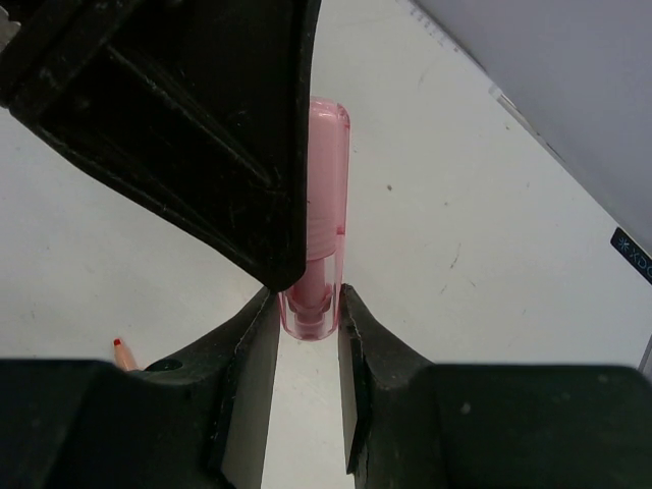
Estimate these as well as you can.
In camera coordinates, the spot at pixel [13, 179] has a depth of 34 cm.
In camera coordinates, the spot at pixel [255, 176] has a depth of 11 cm.
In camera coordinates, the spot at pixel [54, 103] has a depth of 8 cm.
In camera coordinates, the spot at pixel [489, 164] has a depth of 50 cm.
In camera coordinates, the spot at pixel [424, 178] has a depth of 47 cm.
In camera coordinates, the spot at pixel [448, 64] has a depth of 52 cm.
